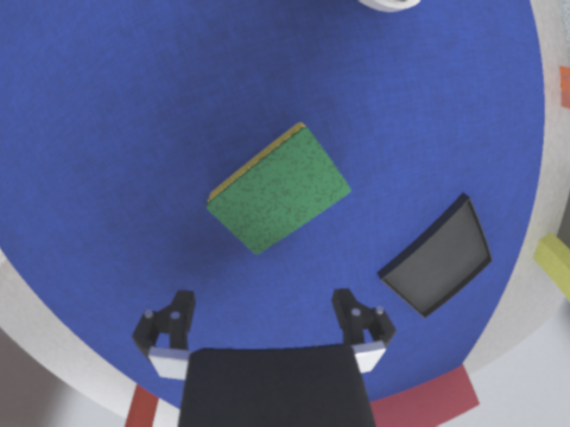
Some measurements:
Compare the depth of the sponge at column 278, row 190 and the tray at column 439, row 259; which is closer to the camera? It's the sponge.
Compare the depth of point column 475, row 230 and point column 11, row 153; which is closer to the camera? It's point column 11, row 153.
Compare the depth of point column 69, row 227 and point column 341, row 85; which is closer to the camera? It's point column 341, row 85.
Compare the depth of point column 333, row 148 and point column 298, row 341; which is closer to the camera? It's point column 333, row 148.
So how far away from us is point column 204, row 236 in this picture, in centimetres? Depth: 27.0 cm.
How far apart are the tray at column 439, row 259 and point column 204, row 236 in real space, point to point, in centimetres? My estimate is 32.7 cm.
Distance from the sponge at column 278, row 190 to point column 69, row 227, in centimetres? approx 27.8 cm
